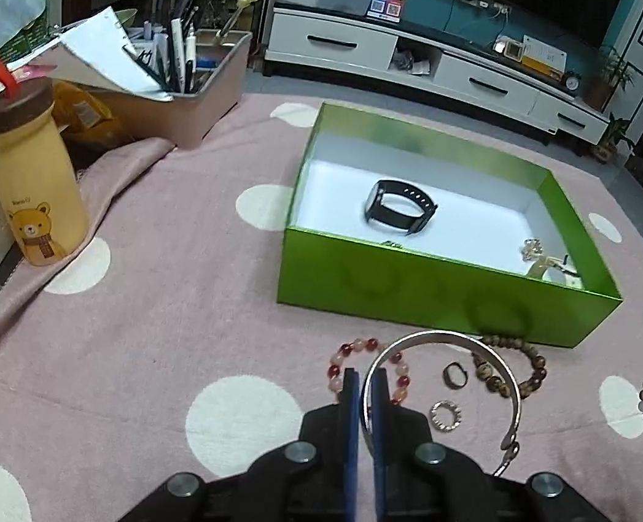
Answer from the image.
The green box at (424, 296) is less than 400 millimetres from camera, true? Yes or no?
yes

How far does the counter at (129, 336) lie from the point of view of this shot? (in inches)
approx. 9.1 inches

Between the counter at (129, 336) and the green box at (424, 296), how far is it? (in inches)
approx. 8.1 inches

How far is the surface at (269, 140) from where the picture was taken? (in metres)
approx. 0.431 metres

